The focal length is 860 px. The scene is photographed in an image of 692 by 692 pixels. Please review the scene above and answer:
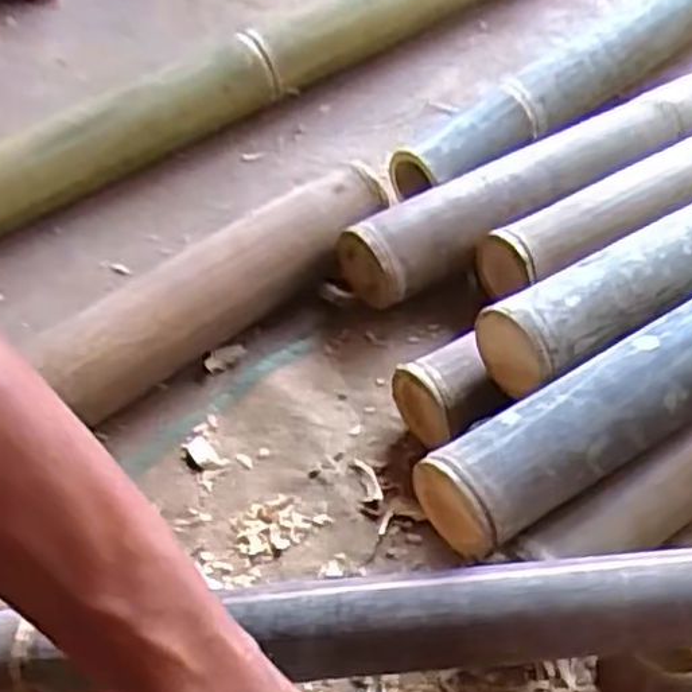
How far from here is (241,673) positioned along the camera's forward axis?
0.36 meters

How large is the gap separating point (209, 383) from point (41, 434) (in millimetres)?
408

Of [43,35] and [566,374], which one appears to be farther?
[43,35]

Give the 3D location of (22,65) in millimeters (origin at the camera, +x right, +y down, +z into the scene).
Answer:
(-327, -277, 1069)

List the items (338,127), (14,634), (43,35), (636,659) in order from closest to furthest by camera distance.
(636,659)
(14,634)
(338,127)
(43,35)

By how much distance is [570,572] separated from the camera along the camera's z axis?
1.581 feet

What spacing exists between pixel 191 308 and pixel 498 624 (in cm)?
37.6

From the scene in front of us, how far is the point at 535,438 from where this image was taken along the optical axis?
0.54m

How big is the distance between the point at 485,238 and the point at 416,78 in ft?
1.12

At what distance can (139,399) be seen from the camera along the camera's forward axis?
0.75 meters

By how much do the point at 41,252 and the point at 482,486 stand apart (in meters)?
0.52

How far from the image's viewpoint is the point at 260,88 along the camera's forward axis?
968mm

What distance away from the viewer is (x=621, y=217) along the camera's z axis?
755mm

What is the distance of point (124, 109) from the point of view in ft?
3.04

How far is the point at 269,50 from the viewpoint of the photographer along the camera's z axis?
949 millimetres

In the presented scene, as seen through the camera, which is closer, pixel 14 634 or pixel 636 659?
pixel 636 659

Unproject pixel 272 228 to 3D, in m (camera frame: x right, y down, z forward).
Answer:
(-0.053, -0.088, 0.761)

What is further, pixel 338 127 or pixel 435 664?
pixel 338 127

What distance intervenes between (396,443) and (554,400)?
0.587ft

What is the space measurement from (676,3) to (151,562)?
0.90 meters

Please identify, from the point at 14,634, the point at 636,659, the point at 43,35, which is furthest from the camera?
the point at 43,35

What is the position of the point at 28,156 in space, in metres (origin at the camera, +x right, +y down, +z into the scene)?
(-0.276, -0.157, 0.898)

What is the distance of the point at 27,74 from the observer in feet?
3.48
